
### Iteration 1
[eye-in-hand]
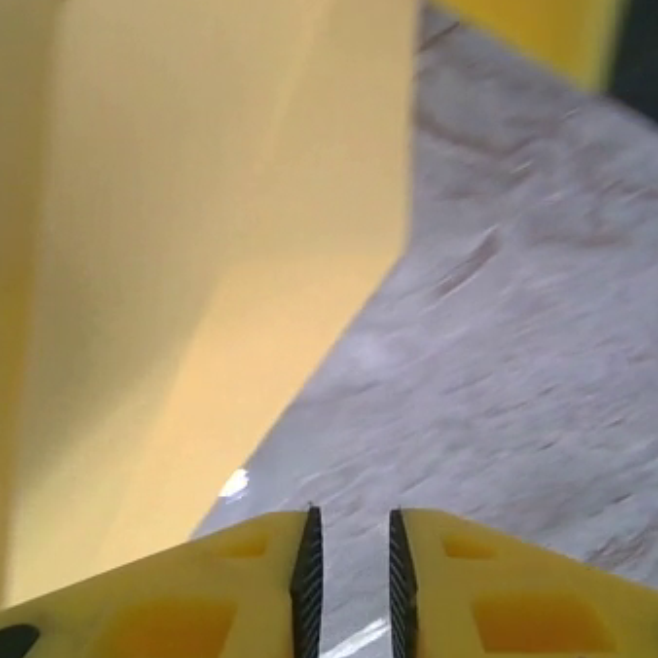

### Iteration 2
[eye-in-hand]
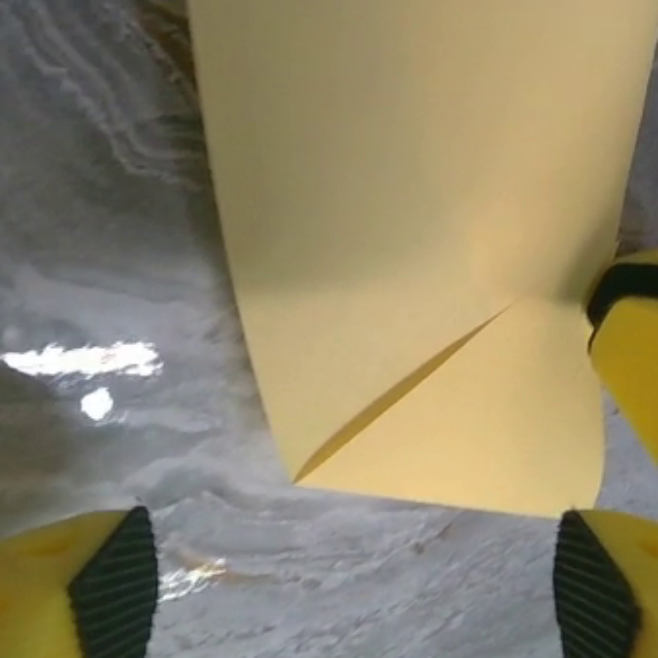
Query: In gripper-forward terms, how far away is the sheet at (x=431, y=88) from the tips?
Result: 4 cm
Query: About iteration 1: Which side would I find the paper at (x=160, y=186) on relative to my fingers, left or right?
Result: left
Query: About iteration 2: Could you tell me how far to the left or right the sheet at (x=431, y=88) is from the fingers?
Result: right by 1 cm
